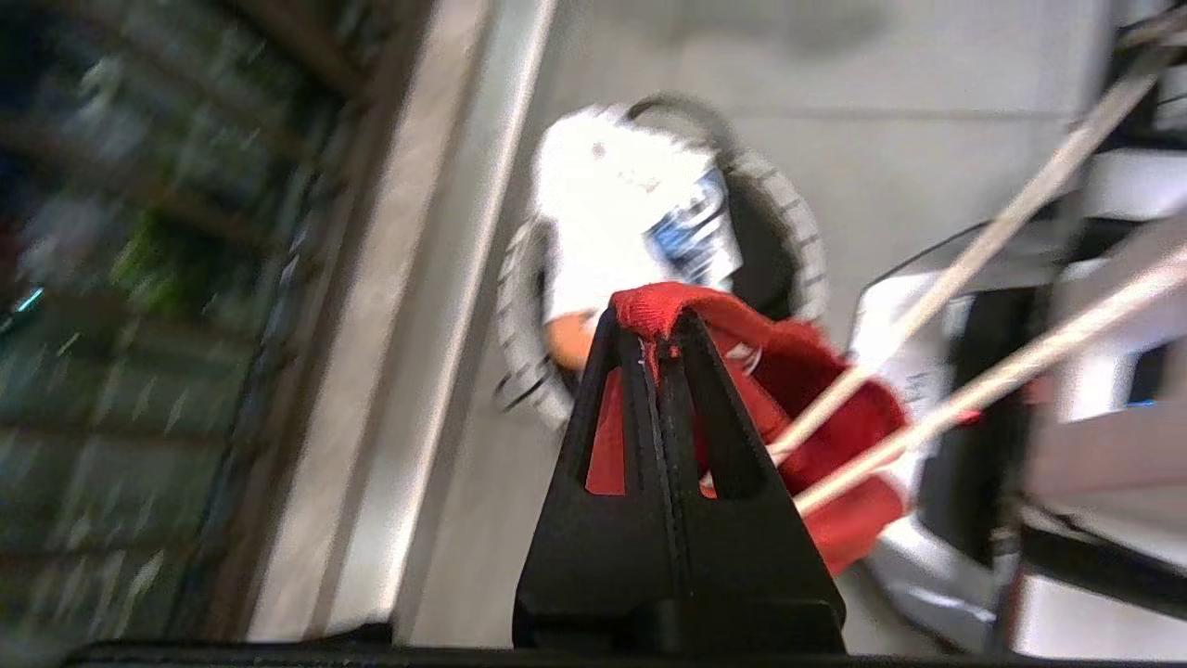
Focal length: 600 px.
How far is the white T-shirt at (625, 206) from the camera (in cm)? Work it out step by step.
True size ≈ 21.7 cm
Opposite edges: (543, 217), (726, 193)
Apparent size = √((726 − 543)² + (217 − 193)²) = 185 px
Depth = focal length × true size / apparent size = 600 × 21.7 / 185 = 70.4 cm
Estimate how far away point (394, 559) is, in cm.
101.0
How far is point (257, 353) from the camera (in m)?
0.830
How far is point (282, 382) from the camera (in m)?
0.848
